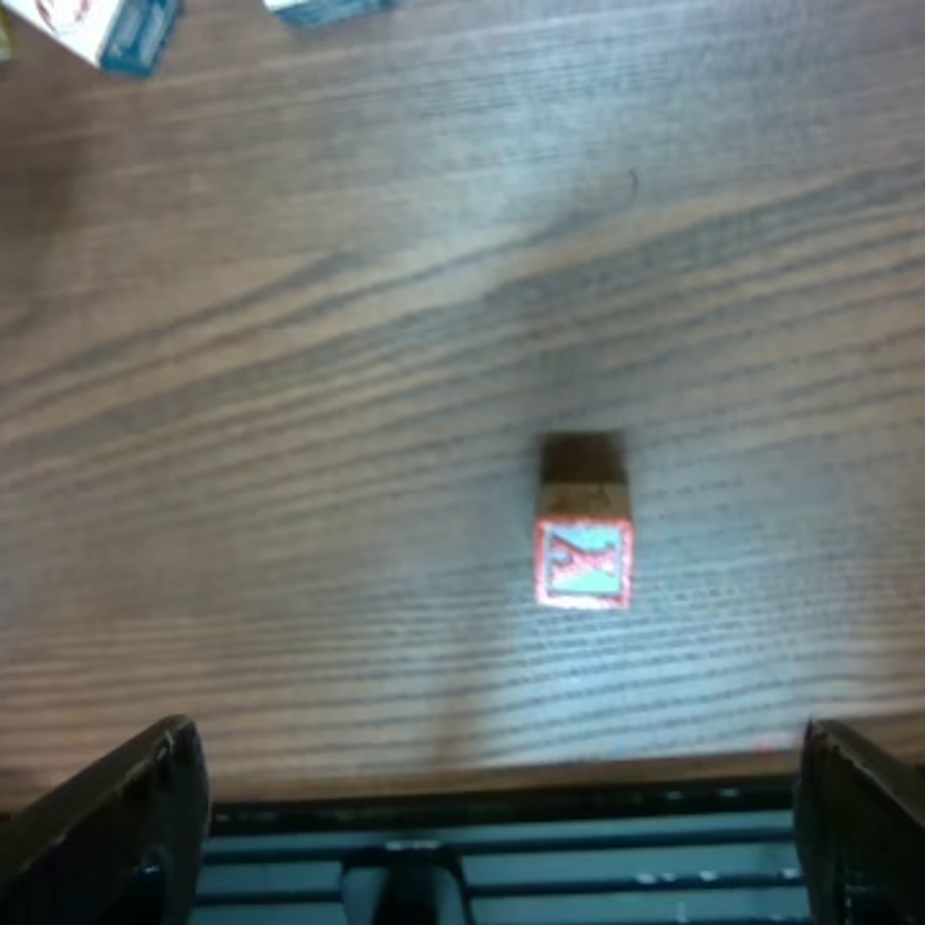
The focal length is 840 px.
Given the gripper's current pointing direction, how far ahead of the fingertips is the block located at (x=587, y=525)? In m, please. Leave out the unit. -> 0.147
Side offset from my fingertips to the block located at (x=587, y=525)? In m, please. Leave out the unit. Positive means right. -> 0.026
